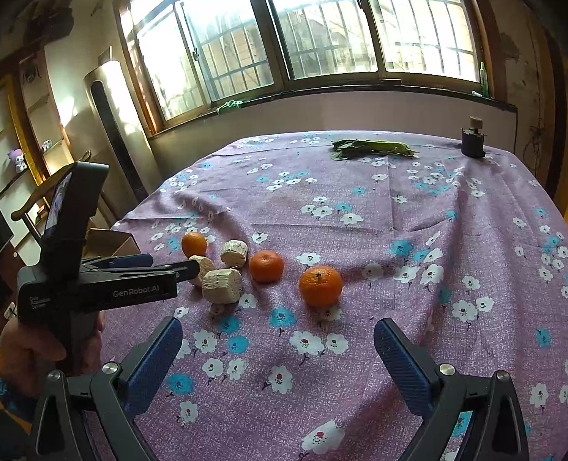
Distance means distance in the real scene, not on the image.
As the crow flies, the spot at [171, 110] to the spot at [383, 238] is 2304 millimeters.
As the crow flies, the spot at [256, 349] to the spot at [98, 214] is 2185 millimeters.
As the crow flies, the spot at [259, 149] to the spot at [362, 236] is 477 millimeters.
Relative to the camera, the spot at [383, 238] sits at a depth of 246 millimeters.
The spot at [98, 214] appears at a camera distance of 1595 millimeters.
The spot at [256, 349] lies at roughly 168 millimeters from the camera.
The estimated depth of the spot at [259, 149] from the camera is 640 millimeters.
